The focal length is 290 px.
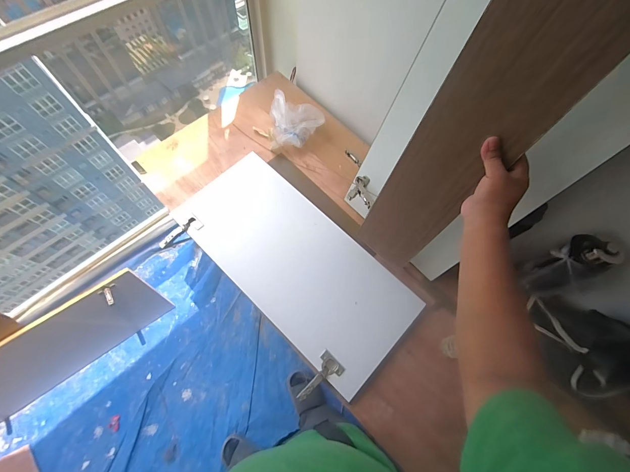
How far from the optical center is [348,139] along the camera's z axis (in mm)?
1002

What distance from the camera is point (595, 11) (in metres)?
0.293

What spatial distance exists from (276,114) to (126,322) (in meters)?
1.080

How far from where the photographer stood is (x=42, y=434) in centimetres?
116.4

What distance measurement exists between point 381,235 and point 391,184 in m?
0.178

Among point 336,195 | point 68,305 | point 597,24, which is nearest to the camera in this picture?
point 597,24

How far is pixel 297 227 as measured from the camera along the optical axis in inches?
33.25

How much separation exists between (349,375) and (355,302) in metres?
0.173

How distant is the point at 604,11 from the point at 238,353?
141.5cm

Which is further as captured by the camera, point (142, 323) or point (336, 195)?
point (142, 323)

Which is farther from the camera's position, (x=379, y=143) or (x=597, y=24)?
(x=379, y=143)

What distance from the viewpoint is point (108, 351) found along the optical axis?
1.274 meters

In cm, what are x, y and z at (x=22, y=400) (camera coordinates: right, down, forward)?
(-118.7, 67.0, 117.6)

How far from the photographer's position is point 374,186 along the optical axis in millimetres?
779

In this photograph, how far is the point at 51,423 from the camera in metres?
1.183

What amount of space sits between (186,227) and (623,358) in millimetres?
1030

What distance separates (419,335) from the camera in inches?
30.34

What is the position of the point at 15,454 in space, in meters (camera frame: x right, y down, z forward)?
(-1.163, 0.849, 1.125)

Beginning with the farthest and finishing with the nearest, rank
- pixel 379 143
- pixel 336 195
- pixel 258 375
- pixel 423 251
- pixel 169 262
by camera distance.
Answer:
pixel 169 262 > pixel 258 375 > pixel 336 195 > pixel 423 251 > pixel 379 143

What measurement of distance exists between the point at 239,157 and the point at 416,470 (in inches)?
37.20

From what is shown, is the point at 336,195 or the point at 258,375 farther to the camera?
the point at 258,375

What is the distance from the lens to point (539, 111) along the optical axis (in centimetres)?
36.8

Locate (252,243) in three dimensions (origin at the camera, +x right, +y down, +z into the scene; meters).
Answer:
(-0.180, 0.021, 0.833)
